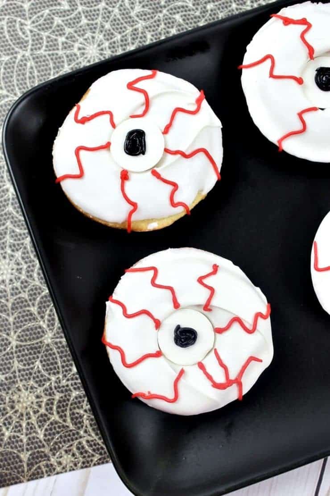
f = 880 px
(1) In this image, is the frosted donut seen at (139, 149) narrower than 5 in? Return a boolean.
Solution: True
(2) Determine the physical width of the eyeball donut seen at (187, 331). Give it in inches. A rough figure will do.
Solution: 3 in
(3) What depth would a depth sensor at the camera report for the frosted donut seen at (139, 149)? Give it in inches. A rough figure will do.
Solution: 16 in
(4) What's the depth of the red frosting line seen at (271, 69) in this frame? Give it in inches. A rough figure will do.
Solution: 16 in
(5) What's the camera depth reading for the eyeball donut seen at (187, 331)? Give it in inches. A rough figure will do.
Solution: 16 in
